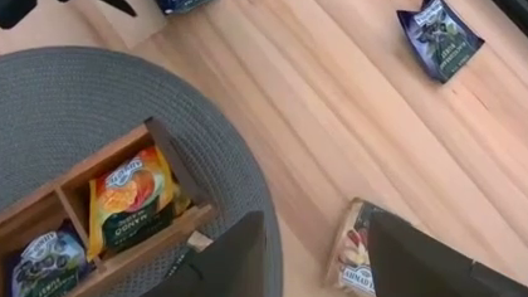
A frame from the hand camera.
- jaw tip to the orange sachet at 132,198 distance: 19.3 centimetres
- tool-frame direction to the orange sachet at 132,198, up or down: down
